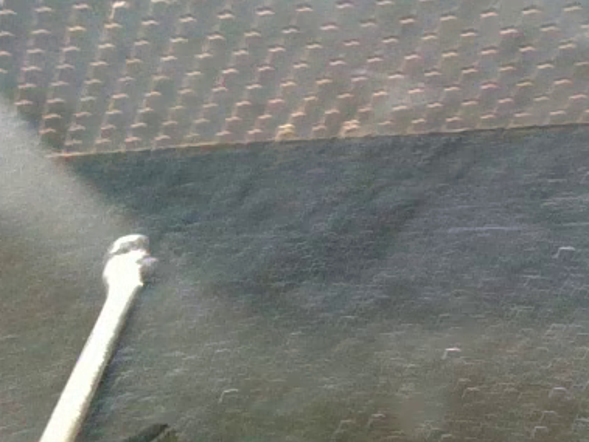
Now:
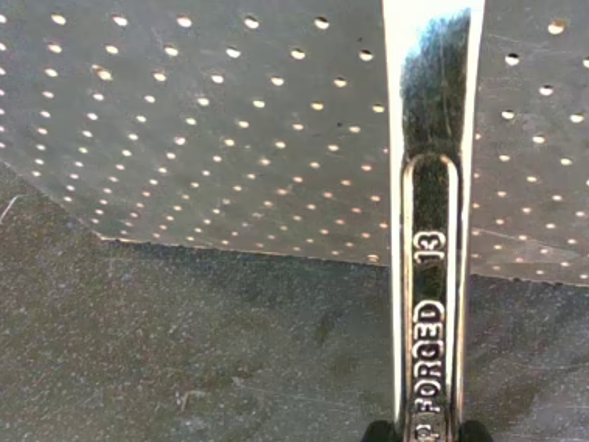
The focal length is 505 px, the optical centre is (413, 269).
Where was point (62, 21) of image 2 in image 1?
out of view
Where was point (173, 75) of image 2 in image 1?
out of view
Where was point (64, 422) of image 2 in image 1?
[11, 287]
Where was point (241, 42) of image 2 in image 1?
out of view
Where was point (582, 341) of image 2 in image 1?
[457, 167]
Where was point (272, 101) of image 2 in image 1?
out of view
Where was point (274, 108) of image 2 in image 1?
out of view
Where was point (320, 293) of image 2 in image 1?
[243, 166]
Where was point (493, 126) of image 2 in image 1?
out of view
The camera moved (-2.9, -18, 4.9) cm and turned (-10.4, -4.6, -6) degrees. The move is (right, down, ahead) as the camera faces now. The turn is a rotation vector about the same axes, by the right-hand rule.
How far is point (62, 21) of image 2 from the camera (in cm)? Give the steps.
Same point in image 1: out of view, so can't triangulate
Estimated depth: about 19.1 cm
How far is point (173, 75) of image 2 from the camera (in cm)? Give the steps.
Same point in image 1: out of view, so can't triangulate
Estimated depth: about 20.7 cm
